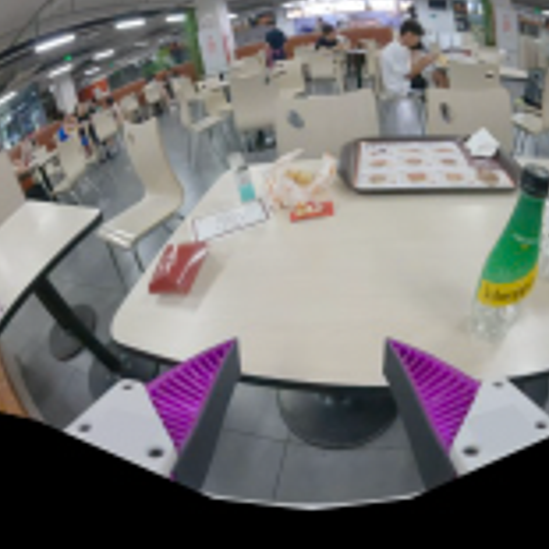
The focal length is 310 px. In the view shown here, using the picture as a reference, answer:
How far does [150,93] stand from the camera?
5.40 m

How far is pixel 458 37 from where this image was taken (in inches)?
182.31

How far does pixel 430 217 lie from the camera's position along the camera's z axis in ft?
1.56

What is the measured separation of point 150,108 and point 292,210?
263.99 inches

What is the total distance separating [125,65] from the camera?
18.561 feet

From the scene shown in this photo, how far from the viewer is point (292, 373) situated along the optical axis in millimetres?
338

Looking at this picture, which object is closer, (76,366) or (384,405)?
(384,405)

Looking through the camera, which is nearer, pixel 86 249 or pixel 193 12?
pixel 86 249

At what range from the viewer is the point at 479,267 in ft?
1.22

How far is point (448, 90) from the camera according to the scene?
2.337 ft

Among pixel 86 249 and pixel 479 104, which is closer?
pixel 479 104

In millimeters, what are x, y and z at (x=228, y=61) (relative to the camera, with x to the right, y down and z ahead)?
(-1165, -4550, 5561)

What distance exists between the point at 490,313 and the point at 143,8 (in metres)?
8.06

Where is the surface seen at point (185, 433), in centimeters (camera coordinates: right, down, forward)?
(-2.8, 5.0, 8.3)

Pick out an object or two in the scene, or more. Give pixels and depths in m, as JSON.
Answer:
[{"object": "red packet", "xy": [182, 267], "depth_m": 0.456}, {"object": "orange-and-white packet", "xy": [292, 189], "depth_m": 0.561}, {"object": "green-and-yellow bottle", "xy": [518, 242], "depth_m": 0.209}, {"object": "round white table", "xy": [341, 288], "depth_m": 0.413}, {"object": "person", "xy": [405, 69], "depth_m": 1.886}]

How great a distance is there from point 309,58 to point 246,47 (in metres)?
3.58

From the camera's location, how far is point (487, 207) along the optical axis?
45.8cm

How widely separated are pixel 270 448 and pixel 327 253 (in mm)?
840
